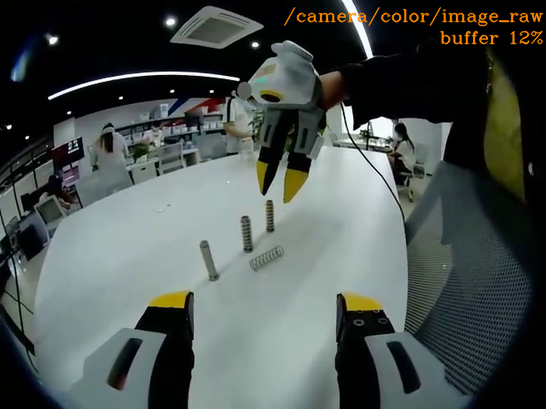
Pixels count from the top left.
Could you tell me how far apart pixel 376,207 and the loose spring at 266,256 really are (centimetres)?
31.7 cm

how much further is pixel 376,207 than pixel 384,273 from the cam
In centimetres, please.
19.2 cm

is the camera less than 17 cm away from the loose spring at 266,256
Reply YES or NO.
NO

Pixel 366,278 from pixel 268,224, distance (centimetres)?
19.0 cm

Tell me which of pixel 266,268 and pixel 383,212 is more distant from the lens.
Pixel 383,212

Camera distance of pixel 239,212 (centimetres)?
41.3 cm

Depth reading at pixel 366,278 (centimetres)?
20.5 cm

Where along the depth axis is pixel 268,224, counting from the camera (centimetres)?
32.6 cm

